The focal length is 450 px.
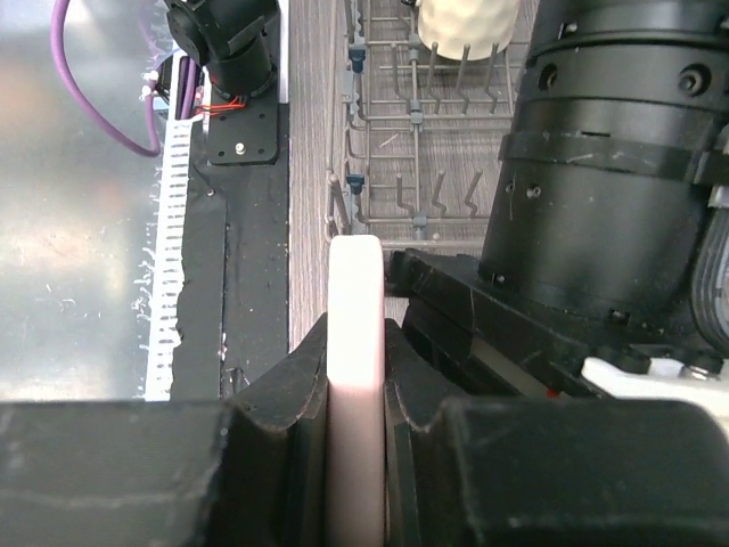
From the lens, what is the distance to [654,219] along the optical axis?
9.1 cm

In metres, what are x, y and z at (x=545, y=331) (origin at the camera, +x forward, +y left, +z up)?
(0.086, -0.034, -0.011)

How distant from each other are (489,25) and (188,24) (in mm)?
244

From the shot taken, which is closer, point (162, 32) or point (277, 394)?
point (277, 394)

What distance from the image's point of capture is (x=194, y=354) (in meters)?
0.396

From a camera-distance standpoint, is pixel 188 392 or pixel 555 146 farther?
pixel 188 392

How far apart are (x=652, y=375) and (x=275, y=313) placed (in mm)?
350

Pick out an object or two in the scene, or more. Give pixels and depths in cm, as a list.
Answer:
- slim pink phone [355, 286]: 9.6 cm

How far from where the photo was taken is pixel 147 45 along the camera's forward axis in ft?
1.604

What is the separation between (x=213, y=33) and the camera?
0.341 m

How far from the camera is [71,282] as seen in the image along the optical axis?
1.379 ft

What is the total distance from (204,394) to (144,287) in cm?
11.7

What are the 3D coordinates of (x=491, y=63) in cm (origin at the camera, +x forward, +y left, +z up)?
(40.7, -11.5, 19.3)

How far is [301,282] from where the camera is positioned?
0.410m

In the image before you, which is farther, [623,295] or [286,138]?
[286,138]

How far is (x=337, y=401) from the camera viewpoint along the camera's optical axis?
0.089 m

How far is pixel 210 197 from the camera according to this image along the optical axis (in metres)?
0.434

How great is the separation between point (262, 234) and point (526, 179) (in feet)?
1.132
